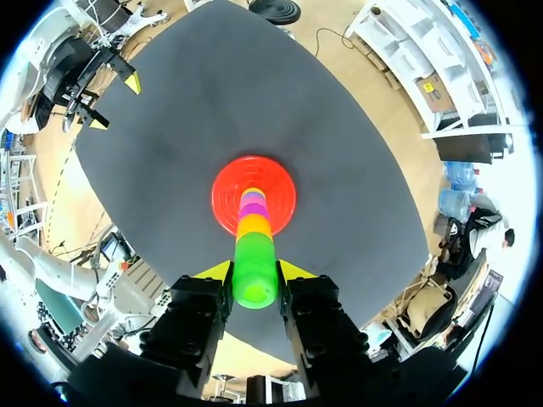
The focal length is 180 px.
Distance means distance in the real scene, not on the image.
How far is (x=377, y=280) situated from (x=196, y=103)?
66.9 centimetres

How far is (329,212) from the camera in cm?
37.7

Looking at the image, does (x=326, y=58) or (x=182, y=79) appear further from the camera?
(x=326, y=58)

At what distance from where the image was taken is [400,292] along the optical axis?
0.421 m

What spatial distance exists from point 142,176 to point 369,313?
784 millimetres

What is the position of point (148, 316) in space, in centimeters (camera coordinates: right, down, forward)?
(-37.2, 39.1, 40.4)

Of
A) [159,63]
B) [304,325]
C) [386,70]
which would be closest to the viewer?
[304,325]

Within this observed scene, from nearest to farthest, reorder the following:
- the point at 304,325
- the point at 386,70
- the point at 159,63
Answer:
the point at 304,325, the point at 159,63, the point at 386,70

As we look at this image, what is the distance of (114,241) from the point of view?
2.525 feet

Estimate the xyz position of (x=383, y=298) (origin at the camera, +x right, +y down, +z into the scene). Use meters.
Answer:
(0.402, 0.334, 0.421)

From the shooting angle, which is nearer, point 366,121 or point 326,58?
point 366,121

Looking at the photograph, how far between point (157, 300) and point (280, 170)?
2.039 ft

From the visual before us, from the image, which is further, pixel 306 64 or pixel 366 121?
pixel 366 121

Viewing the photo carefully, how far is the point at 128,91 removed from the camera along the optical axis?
0.321 meters

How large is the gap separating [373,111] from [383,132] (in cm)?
17.4

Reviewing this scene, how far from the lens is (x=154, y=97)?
33.0 centimetres

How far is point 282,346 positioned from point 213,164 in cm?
59.3

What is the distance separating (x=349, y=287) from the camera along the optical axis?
1.336ft

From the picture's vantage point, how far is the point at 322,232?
38.4cm

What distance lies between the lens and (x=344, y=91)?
1.095 feet

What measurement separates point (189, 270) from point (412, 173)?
5.428ft

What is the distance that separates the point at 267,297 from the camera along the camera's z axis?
9.3 centimetres

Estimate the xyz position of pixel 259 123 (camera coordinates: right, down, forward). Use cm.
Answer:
(-0.4, -15.4, 34.7)
